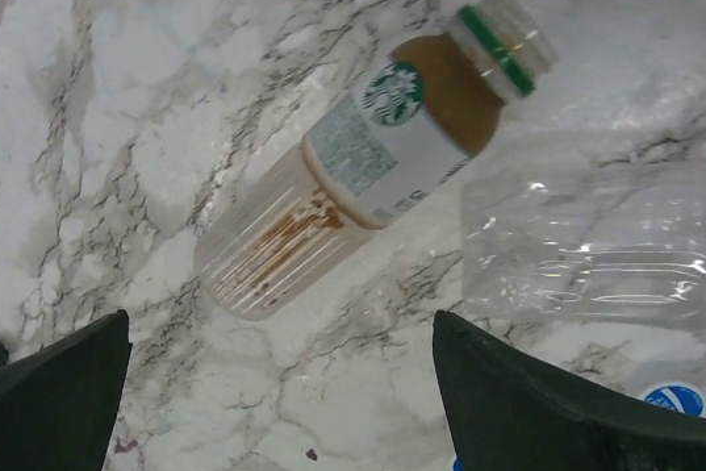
### Okay, and how long is the bottle @ (414, 120) (metres)? Just the number.
0.166

### What's the bottle @ (414, 120)'s width (metres)? Just the number.
0.050

